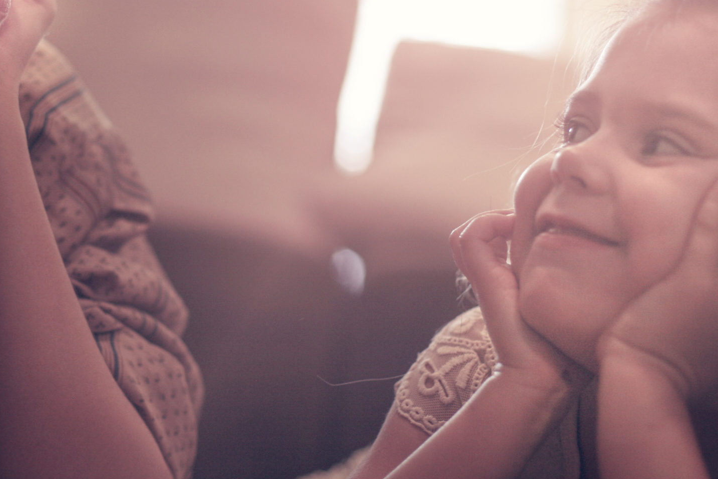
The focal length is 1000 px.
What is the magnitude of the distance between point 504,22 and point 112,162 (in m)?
2.46

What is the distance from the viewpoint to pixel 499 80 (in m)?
1.37

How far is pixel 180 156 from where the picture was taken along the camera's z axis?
46.4 inches

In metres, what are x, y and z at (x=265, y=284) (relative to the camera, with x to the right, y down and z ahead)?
(-0.09, 0.04, 0.92)

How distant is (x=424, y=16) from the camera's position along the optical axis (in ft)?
9.70

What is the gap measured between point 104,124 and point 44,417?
305 millimetres

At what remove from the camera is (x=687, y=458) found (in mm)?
490

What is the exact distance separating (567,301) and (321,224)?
0.64 meters

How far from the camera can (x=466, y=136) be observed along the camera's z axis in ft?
4.33

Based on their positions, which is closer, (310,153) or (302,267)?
(302,267)

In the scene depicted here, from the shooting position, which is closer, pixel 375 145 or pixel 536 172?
pixel 536 172

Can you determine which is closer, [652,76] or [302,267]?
[652,76]

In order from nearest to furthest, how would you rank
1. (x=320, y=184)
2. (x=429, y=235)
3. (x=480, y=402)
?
(x=480, y=402) → (x=429, y=235) → (x=320, y=184)

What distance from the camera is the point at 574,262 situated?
1.72 feet

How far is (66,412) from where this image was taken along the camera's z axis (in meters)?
0.55

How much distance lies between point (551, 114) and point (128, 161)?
0.34 meters

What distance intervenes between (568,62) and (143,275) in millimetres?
534

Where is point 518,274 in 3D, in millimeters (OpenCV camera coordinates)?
(86, 18, 565)

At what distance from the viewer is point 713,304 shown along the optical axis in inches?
20.1

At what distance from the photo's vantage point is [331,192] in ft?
4.00

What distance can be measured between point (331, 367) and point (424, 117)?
752 mm

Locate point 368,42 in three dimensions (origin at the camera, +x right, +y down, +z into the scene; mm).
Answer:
(21, -426, 2150)

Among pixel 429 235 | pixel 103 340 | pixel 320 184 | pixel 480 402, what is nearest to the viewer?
pixel 480 402
